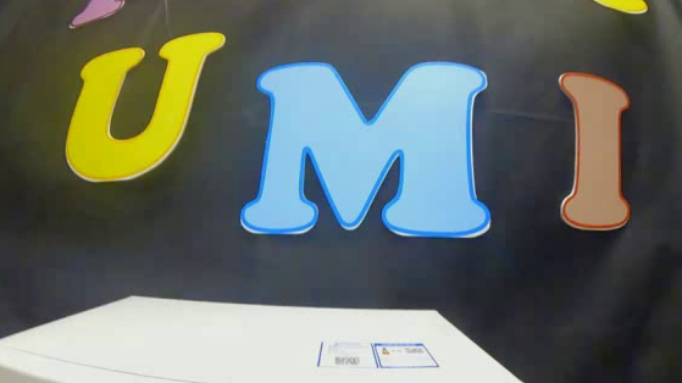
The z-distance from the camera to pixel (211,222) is 569 mm.
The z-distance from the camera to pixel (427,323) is 372 mm.
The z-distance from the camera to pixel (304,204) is 556 mm.
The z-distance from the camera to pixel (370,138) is 564 mm.
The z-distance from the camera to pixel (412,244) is 529 mm.
